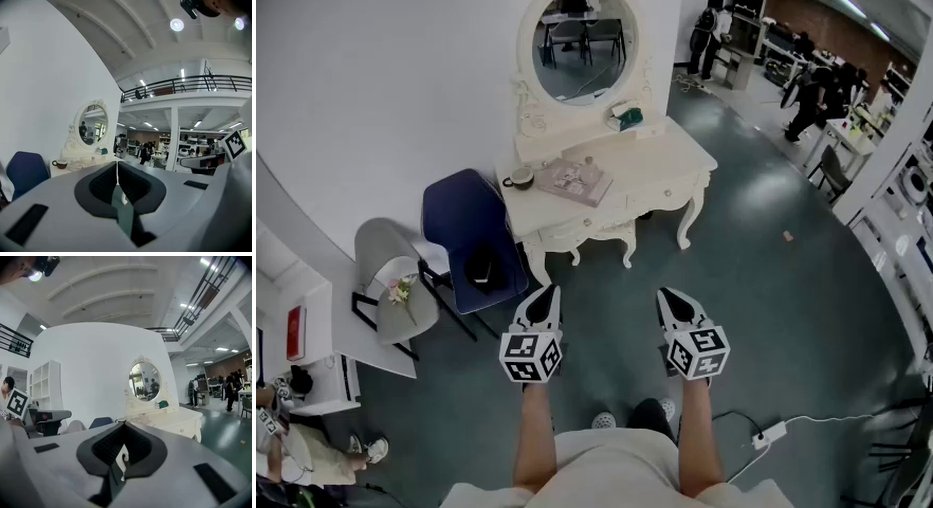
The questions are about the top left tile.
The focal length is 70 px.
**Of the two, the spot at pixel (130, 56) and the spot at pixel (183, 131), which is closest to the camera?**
The spot at pixel (183, 131).

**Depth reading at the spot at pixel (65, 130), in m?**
~0.639 m.

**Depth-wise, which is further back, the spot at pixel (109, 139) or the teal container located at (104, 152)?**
The spot at pixel (109, 139).

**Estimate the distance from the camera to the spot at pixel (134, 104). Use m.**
~3.250 m.

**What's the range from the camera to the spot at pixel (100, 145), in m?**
~1.015 m.

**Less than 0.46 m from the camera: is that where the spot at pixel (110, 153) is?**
No.

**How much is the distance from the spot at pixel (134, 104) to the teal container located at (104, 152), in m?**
~2.749 m.

